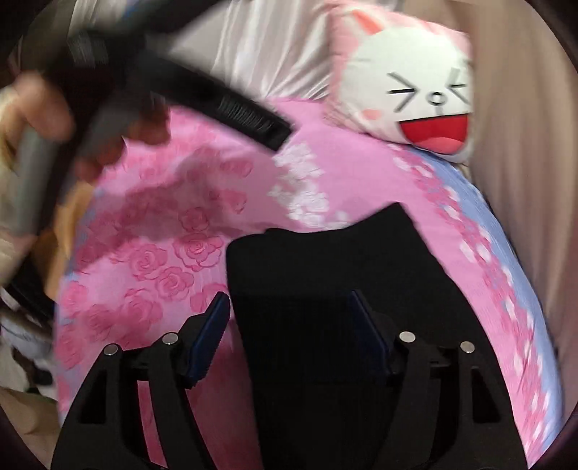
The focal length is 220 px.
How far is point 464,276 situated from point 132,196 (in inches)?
15.38

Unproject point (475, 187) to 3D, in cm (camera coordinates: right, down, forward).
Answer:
(43.2, -11.2, 37.0)

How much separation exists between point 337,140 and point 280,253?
0.260m

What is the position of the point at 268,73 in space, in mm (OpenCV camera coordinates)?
(-45, -377, 417)

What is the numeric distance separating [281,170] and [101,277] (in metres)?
0.220

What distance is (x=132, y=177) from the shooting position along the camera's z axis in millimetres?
205

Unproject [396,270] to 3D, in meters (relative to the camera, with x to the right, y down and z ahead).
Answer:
(0.101, 0.033, 0.189)

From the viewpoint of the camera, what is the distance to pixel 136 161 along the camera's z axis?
0.224 metres

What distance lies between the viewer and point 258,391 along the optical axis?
0.111m

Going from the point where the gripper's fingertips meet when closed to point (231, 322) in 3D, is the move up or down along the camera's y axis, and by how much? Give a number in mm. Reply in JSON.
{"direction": "down", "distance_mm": 22}

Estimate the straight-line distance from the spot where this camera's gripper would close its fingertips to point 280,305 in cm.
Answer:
2.6

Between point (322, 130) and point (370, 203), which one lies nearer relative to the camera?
point (370, 203)

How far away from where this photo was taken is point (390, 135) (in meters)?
0.385

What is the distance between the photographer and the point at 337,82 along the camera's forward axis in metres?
0.360

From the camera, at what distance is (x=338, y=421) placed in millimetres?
103

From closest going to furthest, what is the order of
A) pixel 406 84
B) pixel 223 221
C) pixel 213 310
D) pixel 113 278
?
pixel 213 310 < pixel 113 278 < pixel 223 221 < pixel 406 84

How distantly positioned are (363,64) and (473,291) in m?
0.412

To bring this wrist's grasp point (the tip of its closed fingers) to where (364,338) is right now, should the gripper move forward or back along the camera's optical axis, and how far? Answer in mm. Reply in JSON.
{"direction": "back", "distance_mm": 41}

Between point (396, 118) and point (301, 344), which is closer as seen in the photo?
point (301, 344)

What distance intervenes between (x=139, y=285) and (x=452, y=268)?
0.316 meters

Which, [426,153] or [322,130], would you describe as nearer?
[322,130]

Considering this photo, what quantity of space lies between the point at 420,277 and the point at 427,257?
0.034 meters

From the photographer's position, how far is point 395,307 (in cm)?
16.4

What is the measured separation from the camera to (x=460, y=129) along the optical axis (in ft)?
1.045

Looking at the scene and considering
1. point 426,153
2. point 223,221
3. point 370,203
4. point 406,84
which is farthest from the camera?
point 426,153

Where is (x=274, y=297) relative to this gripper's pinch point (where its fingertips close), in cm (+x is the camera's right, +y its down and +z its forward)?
(-1.1, 0.7, 2.5)

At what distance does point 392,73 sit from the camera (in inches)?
11.55
